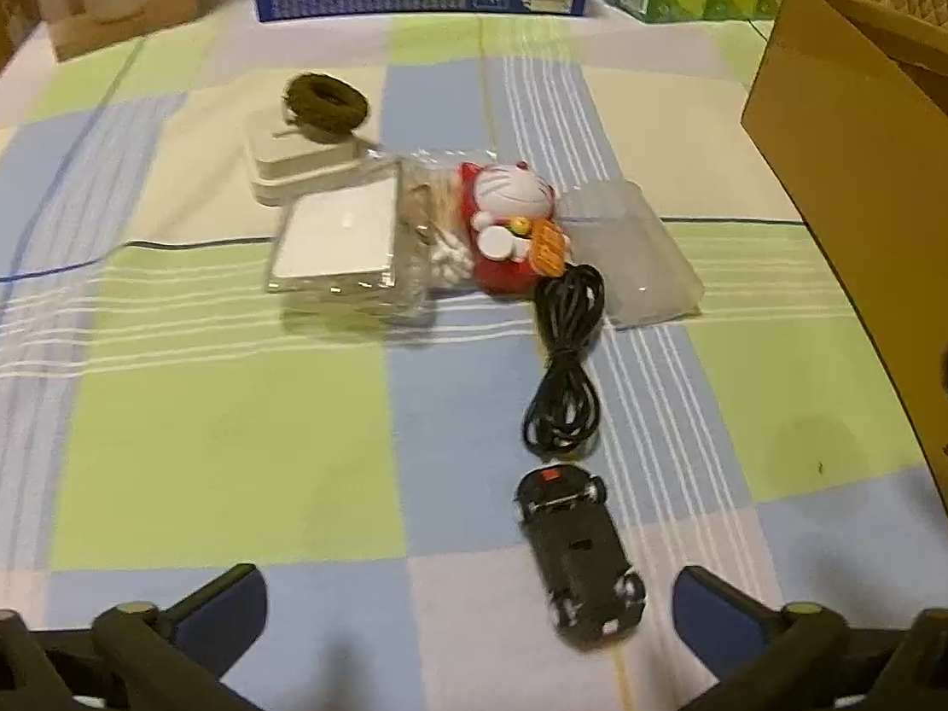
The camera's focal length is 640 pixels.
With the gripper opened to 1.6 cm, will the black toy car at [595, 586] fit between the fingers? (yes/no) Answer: No.
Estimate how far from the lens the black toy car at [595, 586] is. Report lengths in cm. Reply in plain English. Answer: The range from the camera to the black toy car at [595, 586] is 20.5 cm.
